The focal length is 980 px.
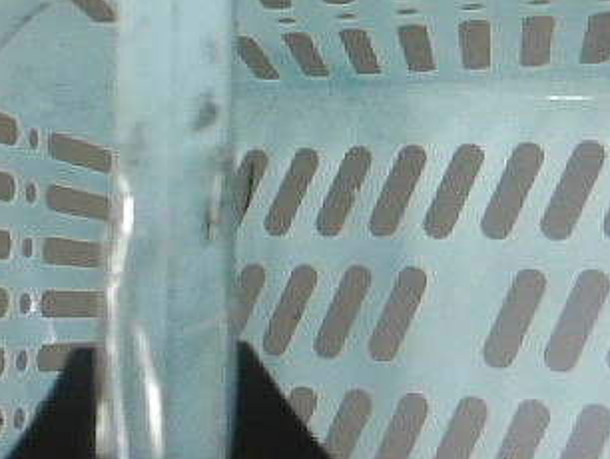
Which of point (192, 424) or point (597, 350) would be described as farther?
point (597, 350)

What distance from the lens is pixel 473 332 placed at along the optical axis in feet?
1.038

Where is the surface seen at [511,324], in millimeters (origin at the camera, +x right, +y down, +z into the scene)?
(61, 28, 315)

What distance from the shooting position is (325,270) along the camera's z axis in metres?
0.326

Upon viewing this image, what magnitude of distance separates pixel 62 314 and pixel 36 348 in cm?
1.5

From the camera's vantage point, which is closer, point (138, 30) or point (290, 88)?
point (138, 30)

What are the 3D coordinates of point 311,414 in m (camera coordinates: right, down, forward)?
(0.002, 0.059, 0.324)

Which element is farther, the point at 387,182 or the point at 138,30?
the point at 387,182

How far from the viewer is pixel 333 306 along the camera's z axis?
1.065 feet

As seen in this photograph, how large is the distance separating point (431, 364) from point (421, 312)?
0.63 inches

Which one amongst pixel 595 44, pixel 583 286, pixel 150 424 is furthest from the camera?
pixel 583 286

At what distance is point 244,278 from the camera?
13.00 inches

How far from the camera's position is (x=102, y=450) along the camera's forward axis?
3.55 inches

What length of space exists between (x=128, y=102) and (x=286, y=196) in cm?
23.5

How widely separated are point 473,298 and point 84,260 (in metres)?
0.126

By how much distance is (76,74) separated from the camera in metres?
0.288

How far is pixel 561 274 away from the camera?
31.3 cm

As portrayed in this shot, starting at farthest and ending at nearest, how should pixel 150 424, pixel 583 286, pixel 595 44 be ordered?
pixel 583 286 → pixel 595 44 → pixel 150 424

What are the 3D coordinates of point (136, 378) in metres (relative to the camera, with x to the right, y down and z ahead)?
(-0.016, 0.014, 0.092)

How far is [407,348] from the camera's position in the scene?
1.048ft

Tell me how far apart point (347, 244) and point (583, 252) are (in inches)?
2.73

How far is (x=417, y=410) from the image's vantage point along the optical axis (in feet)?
1.043

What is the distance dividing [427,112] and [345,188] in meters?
0.035
